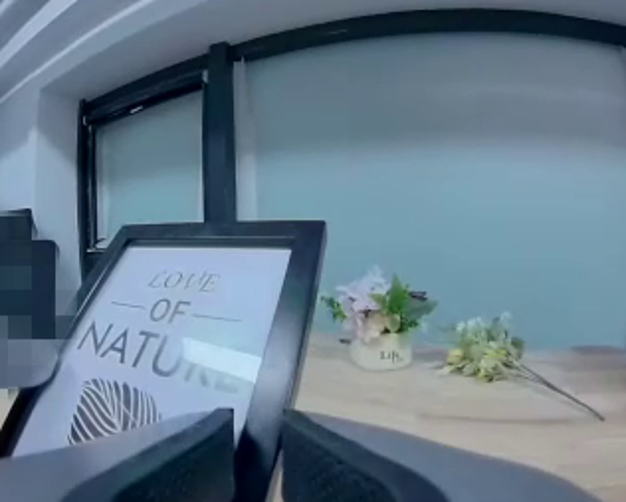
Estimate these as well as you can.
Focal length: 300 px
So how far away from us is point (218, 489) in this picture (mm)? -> 83
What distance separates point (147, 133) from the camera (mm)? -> 1258
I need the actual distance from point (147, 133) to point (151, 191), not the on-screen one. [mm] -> 289
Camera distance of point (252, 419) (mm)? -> 109
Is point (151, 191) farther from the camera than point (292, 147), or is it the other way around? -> point (151, 191)
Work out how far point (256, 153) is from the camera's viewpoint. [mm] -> 1152
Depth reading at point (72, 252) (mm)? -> 1292
